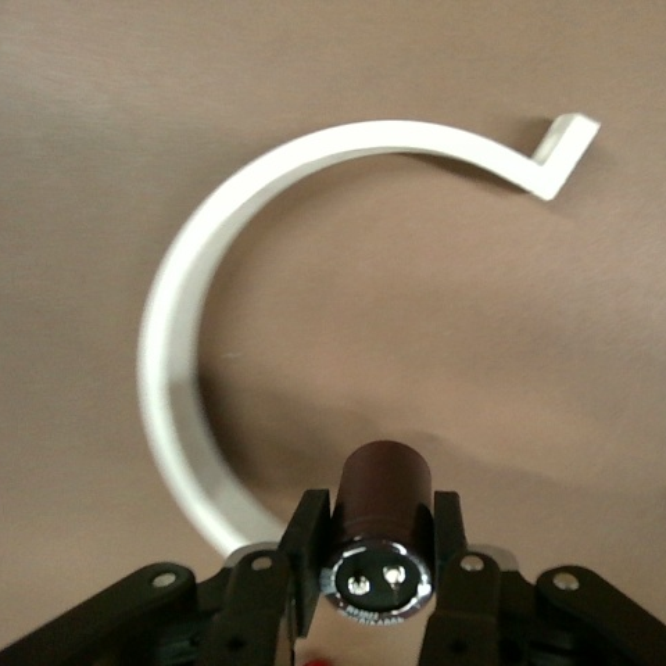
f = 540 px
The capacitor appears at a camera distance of 13 cm.
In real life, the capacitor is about 5 cm long.
